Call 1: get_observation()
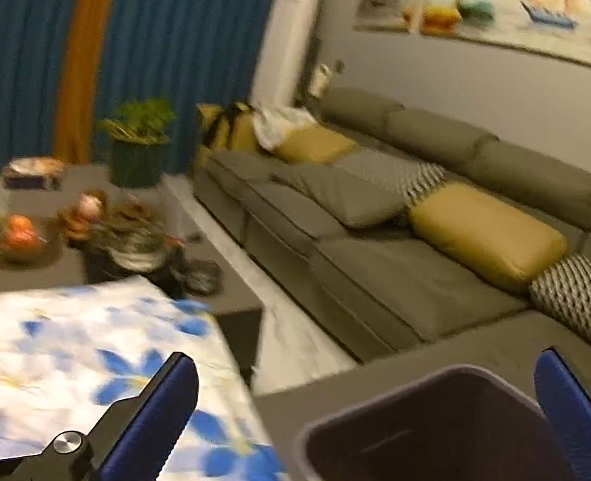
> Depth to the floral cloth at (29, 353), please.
Around 0.38 m.
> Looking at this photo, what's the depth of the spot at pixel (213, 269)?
Depth: 1.07 m.
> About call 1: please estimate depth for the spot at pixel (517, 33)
The camera is 1.76 m from the spot at pixel (517, 33).
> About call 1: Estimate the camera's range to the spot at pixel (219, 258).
Roughly 1.20 m from the viewpoint.
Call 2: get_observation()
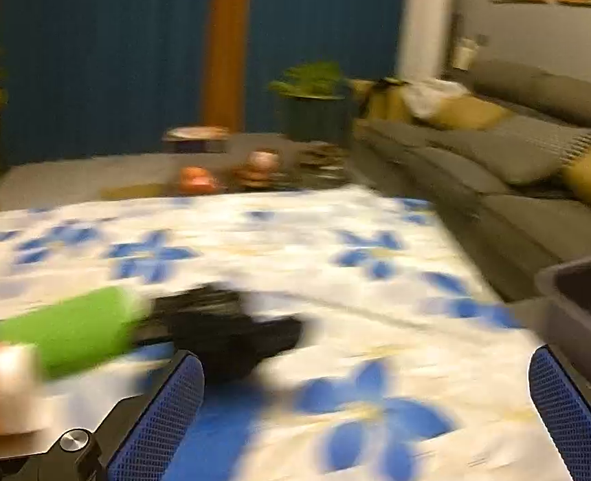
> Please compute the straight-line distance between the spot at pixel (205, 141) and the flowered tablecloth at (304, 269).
Around 1.39 m, point to point.
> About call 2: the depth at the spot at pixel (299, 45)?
It's 3.00 m away.
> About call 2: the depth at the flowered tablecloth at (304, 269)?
0.41 m or so.
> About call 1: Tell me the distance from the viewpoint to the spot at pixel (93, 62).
Close to 2.57 m.
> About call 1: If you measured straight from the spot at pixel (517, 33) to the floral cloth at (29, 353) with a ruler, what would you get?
Roughly 2.31 m.
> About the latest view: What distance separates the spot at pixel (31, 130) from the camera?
It's about 2.71 m away.
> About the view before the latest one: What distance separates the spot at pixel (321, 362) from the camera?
That's 1.47 m.
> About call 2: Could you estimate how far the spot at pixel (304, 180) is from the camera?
Estimated at 0.95 m.
